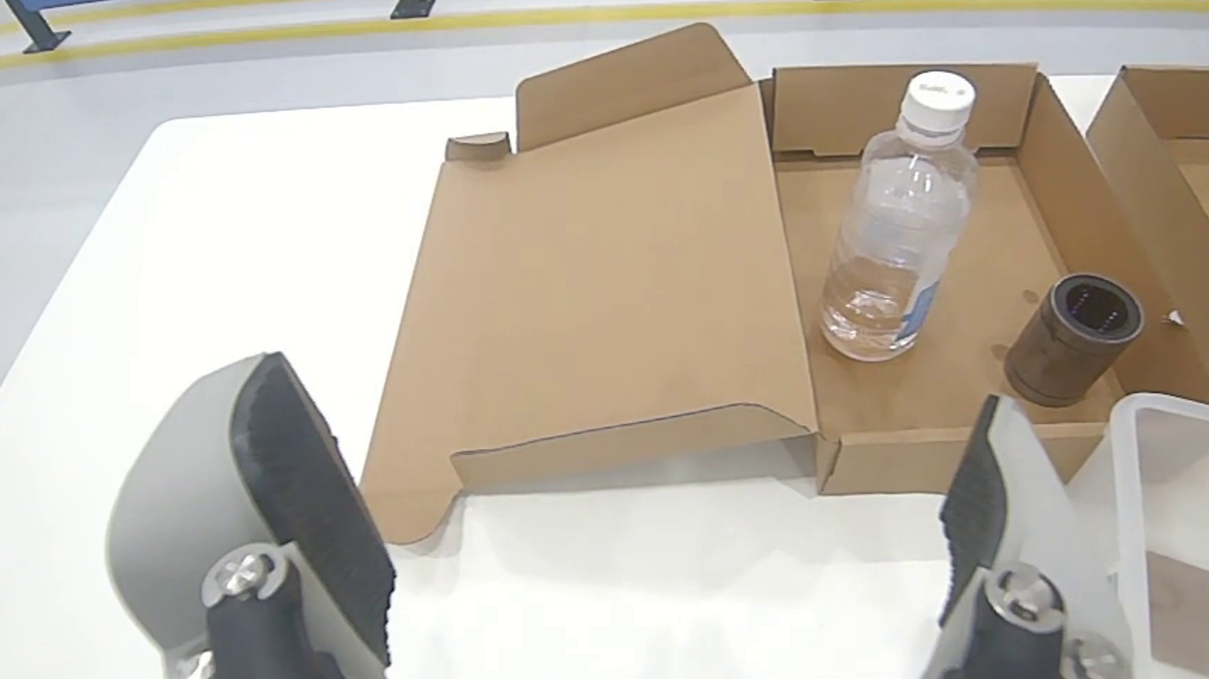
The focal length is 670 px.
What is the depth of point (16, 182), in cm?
185.6
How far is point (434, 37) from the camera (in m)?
2.199
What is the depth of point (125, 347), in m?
0.480
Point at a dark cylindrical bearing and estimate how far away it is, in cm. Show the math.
Pixel: (1078, 339)
Edge pixels: (1036, 309), (1104, 372)
Size in the image = √((1104 - 1036)² + (372 - 309)²) = 93 px
Physical size ≈ 5.1 cm
Distance from the camera = focal length × physical size / size in the image = 670 × 5.1 / 93 = 36.7 cm
